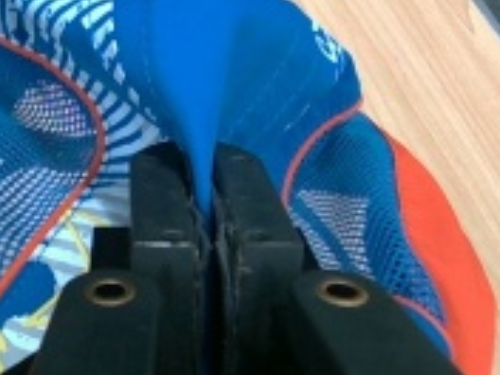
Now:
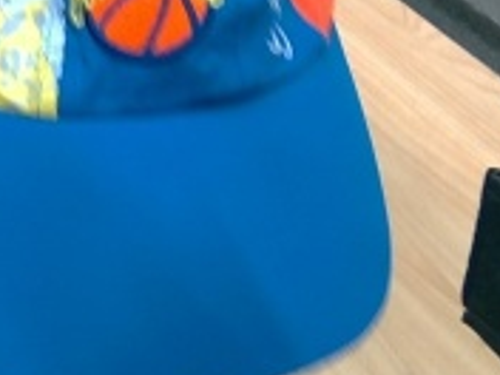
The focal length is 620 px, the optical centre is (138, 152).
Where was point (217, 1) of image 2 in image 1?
out of view
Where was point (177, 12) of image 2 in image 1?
out of view
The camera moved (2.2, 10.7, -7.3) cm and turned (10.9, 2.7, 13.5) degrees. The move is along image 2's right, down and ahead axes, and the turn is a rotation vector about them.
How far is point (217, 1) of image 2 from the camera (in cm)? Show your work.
Same point in image 1: out of view, so can't triangulate
Depth ≈ 15.5 cm
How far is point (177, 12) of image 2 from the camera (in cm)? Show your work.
Same point in image 1: out of view, so can't triangulate
Depth ≈ 15.2 cm
